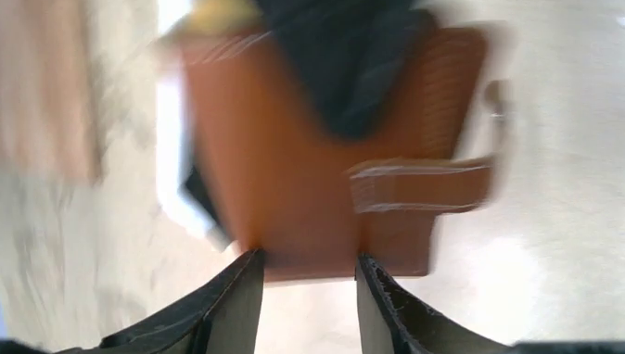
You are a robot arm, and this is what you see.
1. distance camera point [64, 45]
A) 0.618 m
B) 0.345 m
B
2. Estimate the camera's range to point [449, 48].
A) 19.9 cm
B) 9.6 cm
B
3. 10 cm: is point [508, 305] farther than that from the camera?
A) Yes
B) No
A
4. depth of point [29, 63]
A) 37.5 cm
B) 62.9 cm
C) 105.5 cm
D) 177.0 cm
A
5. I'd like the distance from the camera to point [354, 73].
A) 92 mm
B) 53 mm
A
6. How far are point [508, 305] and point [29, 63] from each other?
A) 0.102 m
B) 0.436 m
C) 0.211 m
B
